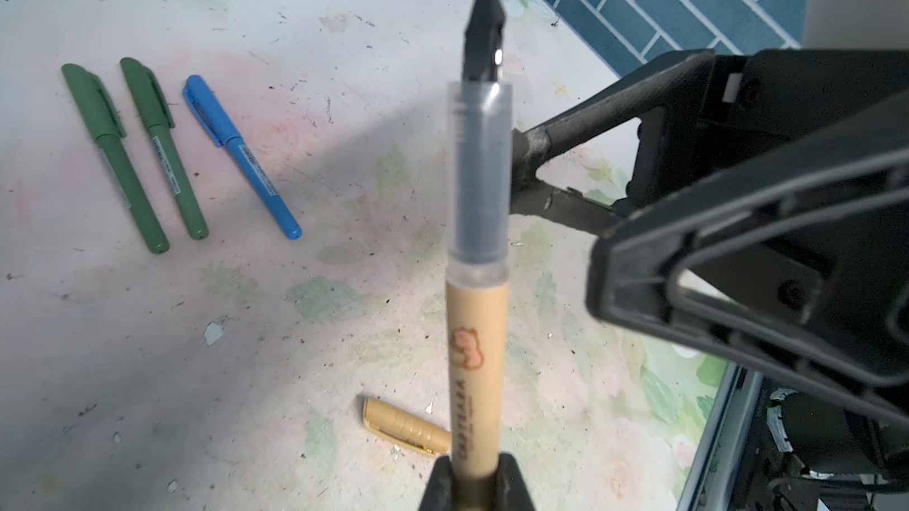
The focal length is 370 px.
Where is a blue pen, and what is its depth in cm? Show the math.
Position in the image: (202, 101)
Edge pixels: (187, 79), (295, 239)
Apparent size = √((295 - 187)² + (239 - 79)²) = 193 px
Physical size ≈ 13.9 cm
Distance from the camera = focal length × physical size / apparent size = 370 × 13.9 / 193 = 26.6 cm
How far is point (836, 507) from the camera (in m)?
0.33
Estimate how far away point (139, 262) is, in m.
0.23
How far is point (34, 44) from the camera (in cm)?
25.5
